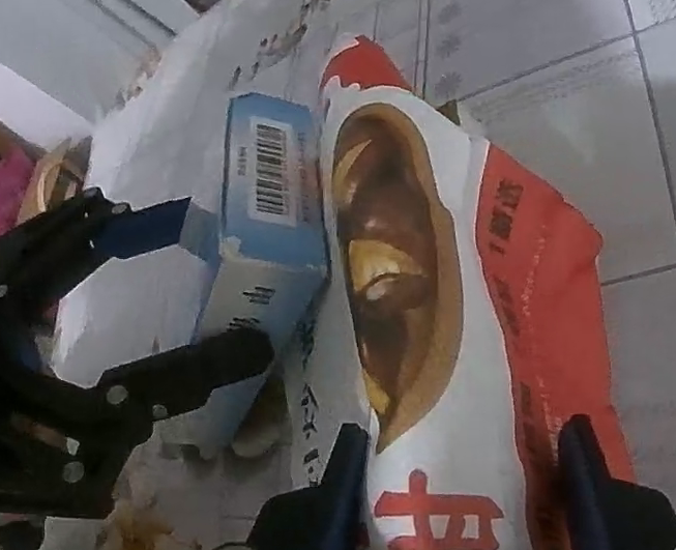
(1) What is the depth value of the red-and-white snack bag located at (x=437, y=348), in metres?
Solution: Roughly 0.110 metres.
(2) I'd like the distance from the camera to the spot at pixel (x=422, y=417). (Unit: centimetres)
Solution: 10.4 centimetres or so.
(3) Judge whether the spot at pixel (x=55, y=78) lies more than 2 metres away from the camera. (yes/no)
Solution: no
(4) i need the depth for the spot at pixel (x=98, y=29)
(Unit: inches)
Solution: It's roughly 50.9 inches from the lens.
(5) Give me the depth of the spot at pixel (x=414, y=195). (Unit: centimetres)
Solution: It's about 12.6 centimetres away.
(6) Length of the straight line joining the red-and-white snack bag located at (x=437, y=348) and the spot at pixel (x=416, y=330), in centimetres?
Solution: Around 0.5 centimetres.
